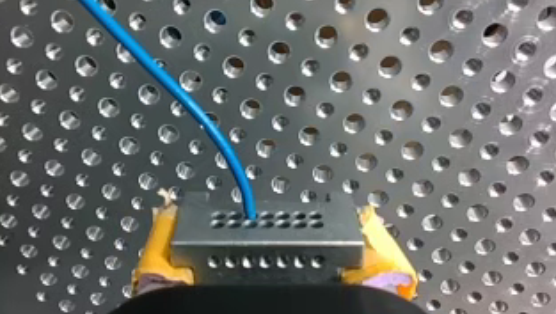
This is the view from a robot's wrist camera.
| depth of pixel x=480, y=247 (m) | 0.261 |
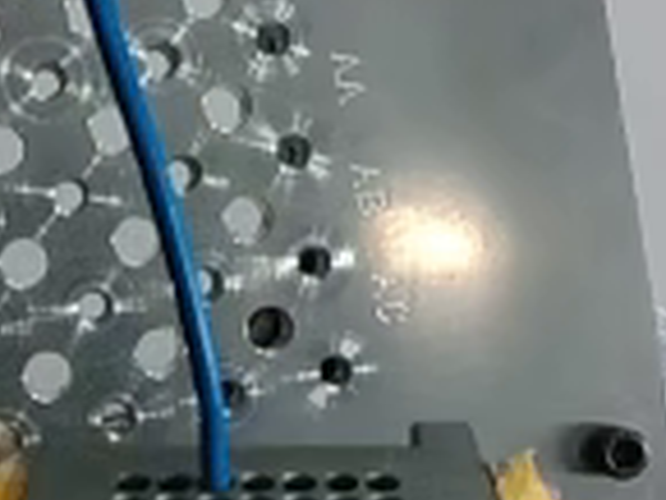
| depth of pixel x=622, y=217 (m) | 0.259 |
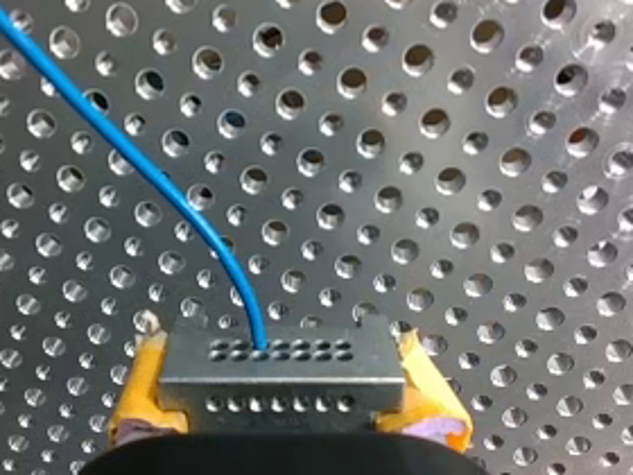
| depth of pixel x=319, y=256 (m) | 0.237 |
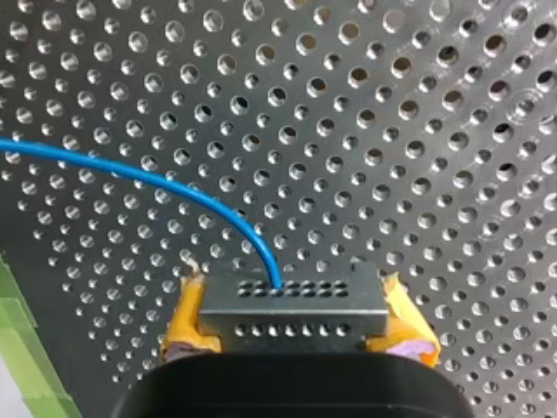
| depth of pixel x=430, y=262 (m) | 0.285 |
